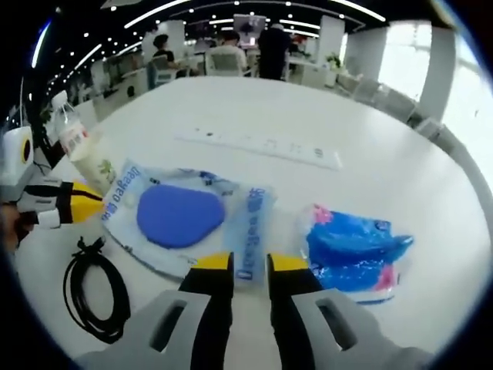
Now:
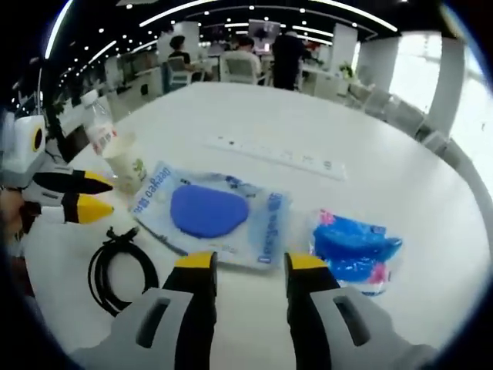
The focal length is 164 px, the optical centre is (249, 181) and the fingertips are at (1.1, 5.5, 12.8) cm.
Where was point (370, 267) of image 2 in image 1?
[377, 270]
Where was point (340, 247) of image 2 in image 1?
[342, 253]
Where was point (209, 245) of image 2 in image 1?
[179, 256]
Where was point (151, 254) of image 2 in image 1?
[119, 267]
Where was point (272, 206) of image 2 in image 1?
[252, 205]
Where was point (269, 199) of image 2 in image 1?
[249, 196]
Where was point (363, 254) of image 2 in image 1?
[368, 257]
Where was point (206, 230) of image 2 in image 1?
[176, 238]
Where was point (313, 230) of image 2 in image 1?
[306, 235]
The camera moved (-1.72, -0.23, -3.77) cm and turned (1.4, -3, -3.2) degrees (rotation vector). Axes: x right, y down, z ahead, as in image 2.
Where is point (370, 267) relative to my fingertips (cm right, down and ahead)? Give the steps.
In image 1: (377, 270)
Lens distortion: too large to triangulate
Estimated depth ≈ 14.1 cm
Right of the camera ≈ 14.9 cm
Down from the camera ≈ 10.6 cm
Offset = (right, down, depth) − fingertips = (14.9, 10.6, 14.1) − (1.1, 5.5, 12.8) = (13.8, 5.1, 1.3) cm
Would the fingertips close on that exact spot? no
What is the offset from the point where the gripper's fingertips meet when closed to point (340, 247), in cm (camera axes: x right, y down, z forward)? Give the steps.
In image 1: (342, 253)
Lens distortion: large, but it has little effect on this depth
Corrected for the turn = (342, 253) rotated by (-1.4, 3, 3.2) degrees = (350, 266)
Disparity in y = 266 − 247 = 19 px
Pixels from centre = 266 − 181 = 85 px
Depth = (focal length × move down − pixels from centre × move ahead) ÷ disparity = (164 × (-0.23) − 85 × (-3.77)) ÷ 19 = (-37.72 − (-320.45)) ÷ 19 = 282.73 ÷ 19 = 14.9 cm
Right of the camera ≈ 10.0 cm
Down from the camera ≈ 7.1 cm
Offset = (right, down, depth) − fingertips = (10.0, 7.1, 14.9) − (1.1, 5.5, 12.8) = (8.9, 1.6, 2.1) cm
Would the fingertips close on that exact spot? no
